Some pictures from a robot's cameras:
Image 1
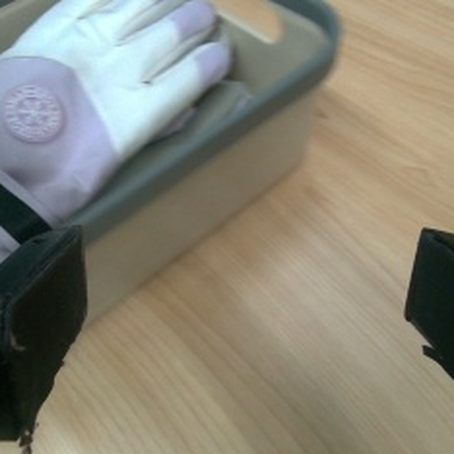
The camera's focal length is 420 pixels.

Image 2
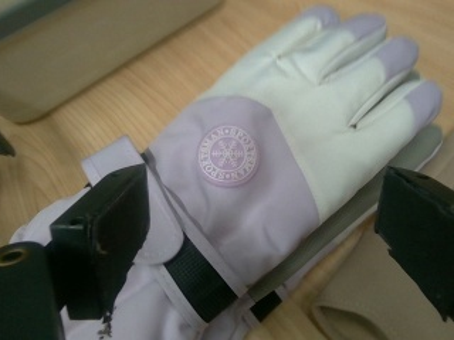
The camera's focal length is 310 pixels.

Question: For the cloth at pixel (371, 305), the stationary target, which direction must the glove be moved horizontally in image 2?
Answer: Right.

